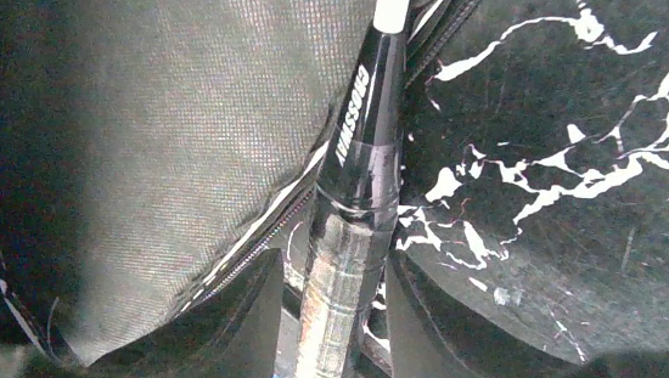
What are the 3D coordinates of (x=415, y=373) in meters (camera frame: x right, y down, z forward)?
(0.013, 0.030, 0.084)

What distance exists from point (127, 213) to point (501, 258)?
15.1cm

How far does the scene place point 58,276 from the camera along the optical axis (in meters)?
0.256

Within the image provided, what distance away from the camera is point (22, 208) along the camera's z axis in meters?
0.248

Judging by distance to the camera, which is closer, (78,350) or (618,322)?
(618,322)

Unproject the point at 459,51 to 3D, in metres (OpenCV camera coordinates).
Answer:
(0.032, -0.035, 0.133)

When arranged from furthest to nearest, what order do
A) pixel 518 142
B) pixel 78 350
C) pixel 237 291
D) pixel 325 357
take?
pixel 78 350 > pixel 325 357 > pixel 518 142 > pixel 237 291

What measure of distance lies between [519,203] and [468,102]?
0.103 feet

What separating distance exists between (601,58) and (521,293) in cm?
7.6

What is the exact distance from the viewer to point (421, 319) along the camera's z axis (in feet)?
0.301

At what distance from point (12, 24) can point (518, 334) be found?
0.707 ft

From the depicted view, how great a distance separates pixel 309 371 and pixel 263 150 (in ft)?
0.273

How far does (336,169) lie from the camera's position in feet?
0.486

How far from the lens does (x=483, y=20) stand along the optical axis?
0.125 m

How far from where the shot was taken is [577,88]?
12.0 cm

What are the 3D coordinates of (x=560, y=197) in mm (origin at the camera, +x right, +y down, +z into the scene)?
(59, 2, 136)

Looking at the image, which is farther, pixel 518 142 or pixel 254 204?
pixel 254 204

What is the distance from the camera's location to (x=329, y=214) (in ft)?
0.512

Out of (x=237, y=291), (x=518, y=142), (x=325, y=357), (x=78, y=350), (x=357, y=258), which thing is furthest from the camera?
(x=78, y=350)

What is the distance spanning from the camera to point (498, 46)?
0.414ft

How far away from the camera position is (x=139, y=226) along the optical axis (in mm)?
220

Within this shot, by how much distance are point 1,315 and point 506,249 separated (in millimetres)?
254

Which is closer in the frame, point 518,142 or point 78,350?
point 518,142
